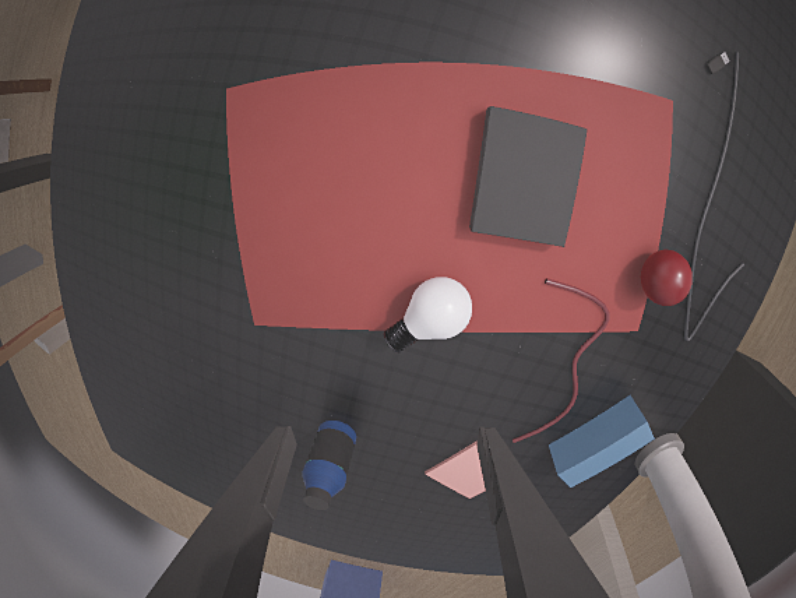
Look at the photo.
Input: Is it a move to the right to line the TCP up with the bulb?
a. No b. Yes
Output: b
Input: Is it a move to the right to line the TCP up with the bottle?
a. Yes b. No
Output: b
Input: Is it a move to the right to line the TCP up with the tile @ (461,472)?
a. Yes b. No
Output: a
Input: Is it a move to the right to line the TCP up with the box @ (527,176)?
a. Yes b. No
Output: a
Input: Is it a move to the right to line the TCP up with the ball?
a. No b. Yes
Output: b
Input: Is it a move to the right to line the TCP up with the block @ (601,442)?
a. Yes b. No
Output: a
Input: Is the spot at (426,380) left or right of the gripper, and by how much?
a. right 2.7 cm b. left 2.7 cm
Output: a
